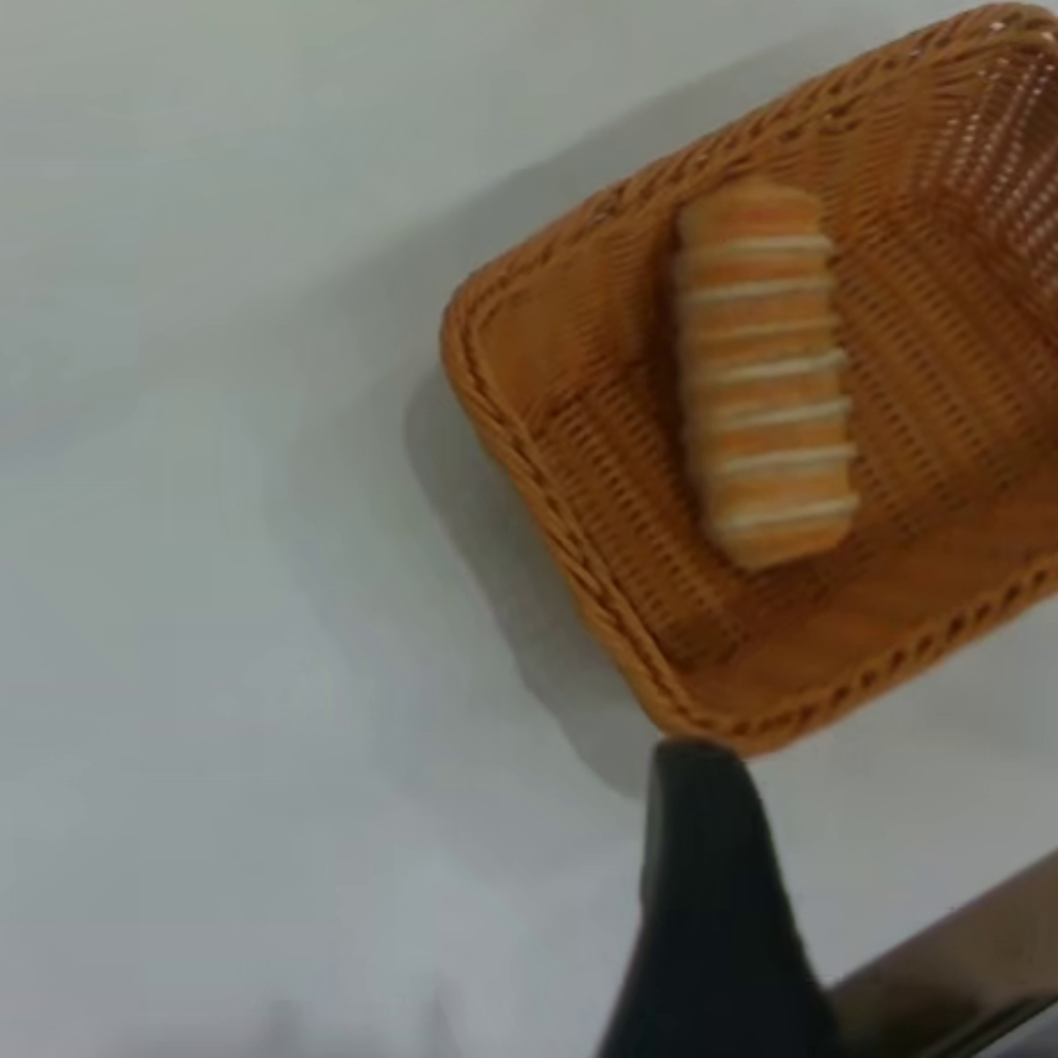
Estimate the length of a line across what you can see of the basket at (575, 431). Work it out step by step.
Actual size ≈ 20.4 cm
Edges: (732, 125), (1018, 614)
Apparent size = √((1018 - 732)² + (614 - 125)²) = 566 px
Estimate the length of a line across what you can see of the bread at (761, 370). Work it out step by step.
Actual size ≈ 14.4 cm
Edges: (745, 182), (779, 564)
Apparent size = √((779 - 745)² + (564 - 182)²) = 384 px
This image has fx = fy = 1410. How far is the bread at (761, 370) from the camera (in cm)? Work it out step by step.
Depth = focal length · actual size / apparent size = 1410 · 14.4 / 384 = 52.9 cm
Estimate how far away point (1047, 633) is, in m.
0.54
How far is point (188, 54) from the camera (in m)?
0.63
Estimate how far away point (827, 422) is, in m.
0.53
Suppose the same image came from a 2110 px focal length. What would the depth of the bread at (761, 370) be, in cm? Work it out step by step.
Depth = focal length · actual size / apparent size = 2110 · 14.4 / 384 = 79.1 cm
